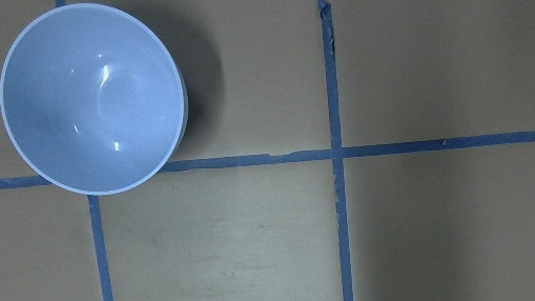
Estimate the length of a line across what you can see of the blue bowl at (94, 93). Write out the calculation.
Physical span ≈ 15.0 cm
Opposite edges: (37, 18), (145, 180)
Apparent span = √((145 - 37)² + (180 - 18)²) = 195 px
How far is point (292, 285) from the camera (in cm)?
48.6
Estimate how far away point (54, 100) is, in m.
0.435
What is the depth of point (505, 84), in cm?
45.1
